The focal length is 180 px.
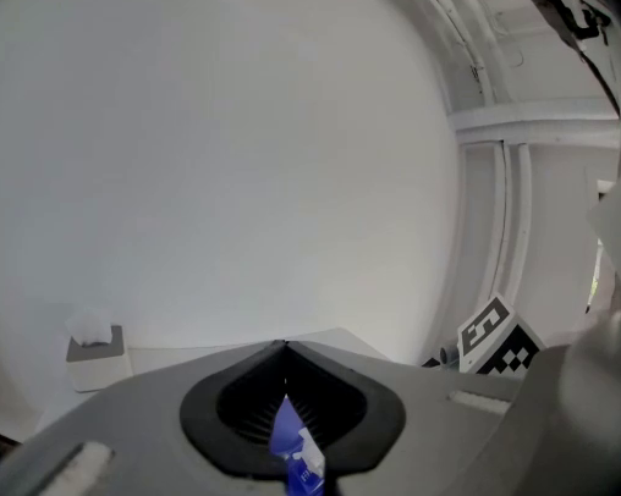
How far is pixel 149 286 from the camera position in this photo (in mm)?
286

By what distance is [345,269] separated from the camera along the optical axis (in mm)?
581

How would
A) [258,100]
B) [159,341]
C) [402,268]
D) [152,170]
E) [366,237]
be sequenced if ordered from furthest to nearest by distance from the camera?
1. [402,268]
2. [366,237]
3. [258,100]
4. [159,341]
5. [152,170]

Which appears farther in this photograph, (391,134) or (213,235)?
(391,134)

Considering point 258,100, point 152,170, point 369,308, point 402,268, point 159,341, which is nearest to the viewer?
point 152,170

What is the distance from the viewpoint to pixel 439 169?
912 millimetres

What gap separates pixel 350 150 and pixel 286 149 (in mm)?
215

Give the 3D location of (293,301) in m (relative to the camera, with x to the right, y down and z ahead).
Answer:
(-0.043, 0.147, 0.493)

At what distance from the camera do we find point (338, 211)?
52.8cm

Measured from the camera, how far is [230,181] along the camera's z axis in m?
0.354

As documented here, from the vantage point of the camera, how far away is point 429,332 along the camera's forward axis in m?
1.227

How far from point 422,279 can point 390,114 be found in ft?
2.590

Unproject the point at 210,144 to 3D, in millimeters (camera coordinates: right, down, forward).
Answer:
(-198, -218, 317)

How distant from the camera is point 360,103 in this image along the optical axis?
0.528 metres

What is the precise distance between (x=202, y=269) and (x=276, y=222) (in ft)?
0.660

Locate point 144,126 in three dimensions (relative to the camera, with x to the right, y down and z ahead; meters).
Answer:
(-0.311, -0.246, 0.234)

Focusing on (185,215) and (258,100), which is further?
(258,100)

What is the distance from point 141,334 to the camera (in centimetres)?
27.9

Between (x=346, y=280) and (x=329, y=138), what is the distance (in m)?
0.428

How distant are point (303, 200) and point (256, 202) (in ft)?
0.412

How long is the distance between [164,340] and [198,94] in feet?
1.824

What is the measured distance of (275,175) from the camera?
409 millimetres

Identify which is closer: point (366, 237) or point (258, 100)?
point (258, 100)
